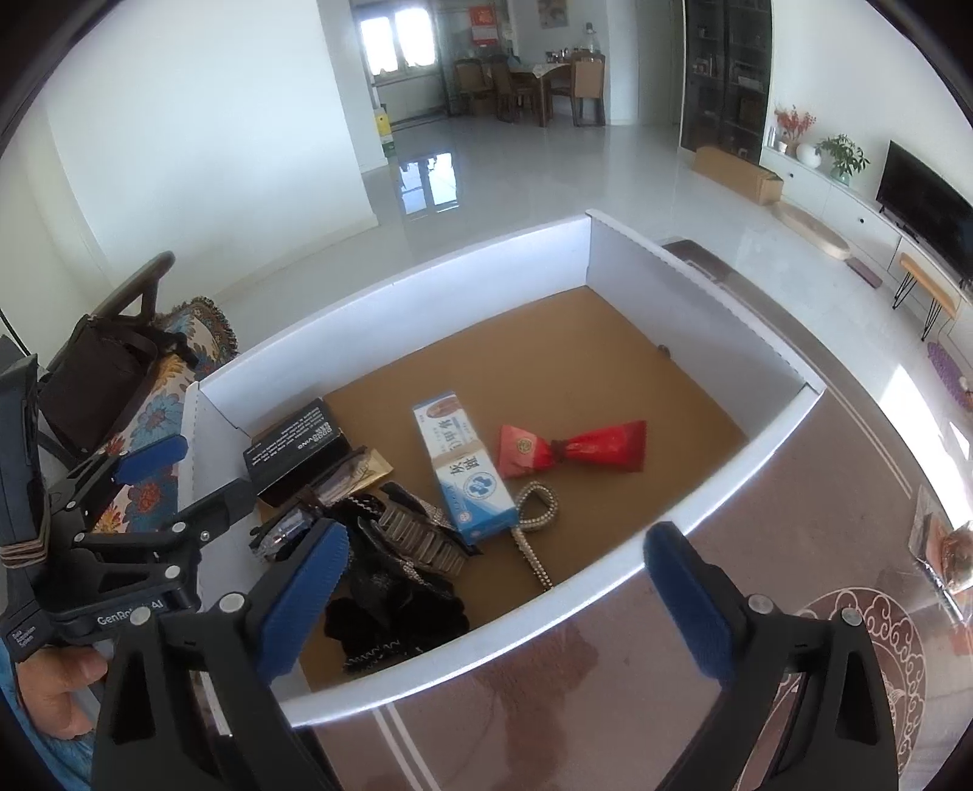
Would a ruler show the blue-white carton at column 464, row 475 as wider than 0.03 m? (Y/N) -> Y
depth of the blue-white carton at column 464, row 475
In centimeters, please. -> 28.1 cm
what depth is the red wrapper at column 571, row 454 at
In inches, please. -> 12.3 in
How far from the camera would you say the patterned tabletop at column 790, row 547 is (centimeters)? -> 23.8 cm
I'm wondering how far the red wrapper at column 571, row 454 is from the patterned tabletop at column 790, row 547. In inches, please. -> 8.9 in
